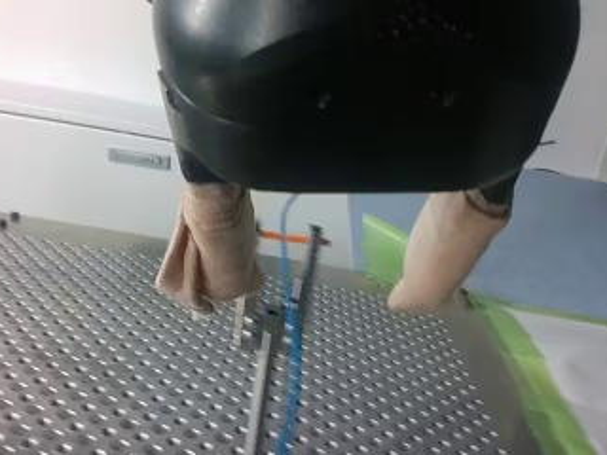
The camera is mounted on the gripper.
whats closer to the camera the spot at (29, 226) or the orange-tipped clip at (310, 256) orange-tipped clip at (310, 256)
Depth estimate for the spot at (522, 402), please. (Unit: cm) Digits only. 47.1
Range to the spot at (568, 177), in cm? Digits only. 122.0
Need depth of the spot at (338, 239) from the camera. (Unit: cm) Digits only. 83.6
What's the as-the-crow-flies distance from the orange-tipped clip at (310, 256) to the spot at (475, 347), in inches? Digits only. 13.6
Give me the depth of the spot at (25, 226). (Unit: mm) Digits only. 643
